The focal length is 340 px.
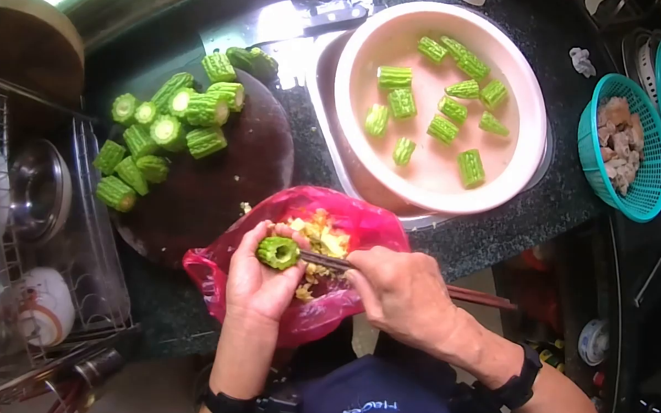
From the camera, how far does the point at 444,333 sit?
277 millimetres

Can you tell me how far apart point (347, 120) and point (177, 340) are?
43.5 cm

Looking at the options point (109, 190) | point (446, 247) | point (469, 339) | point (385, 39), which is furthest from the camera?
point (385, 39)

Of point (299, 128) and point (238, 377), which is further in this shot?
point (299, 128)

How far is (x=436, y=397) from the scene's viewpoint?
0.317 meters

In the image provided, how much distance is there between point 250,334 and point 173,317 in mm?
251

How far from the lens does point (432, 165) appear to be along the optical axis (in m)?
0.587

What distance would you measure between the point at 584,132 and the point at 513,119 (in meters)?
0.144

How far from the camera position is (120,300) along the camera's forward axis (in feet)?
1.467

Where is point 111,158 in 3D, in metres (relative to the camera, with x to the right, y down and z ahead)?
(-0.322, -0.075, 0.425)

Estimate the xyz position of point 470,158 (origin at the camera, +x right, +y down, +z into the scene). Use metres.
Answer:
(0.237, -0.081, 0.534)

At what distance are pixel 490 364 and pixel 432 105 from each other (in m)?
0.464

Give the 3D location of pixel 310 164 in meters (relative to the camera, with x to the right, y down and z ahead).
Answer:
(-0.029, -0.062, 0.493)

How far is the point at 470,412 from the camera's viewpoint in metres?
0.284

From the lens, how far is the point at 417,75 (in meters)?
0.586

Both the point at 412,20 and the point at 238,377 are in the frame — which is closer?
the point at 238,377

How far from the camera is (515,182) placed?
0.496m

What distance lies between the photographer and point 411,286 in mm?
289

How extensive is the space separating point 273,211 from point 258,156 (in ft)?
0.265

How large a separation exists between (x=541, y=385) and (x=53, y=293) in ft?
2.156

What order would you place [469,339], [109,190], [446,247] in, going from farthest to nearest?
[446,247] → [109,190] → [469,339]

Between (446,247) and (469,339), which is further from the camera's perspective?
(446,247)

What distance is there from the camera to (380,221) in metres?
0.437
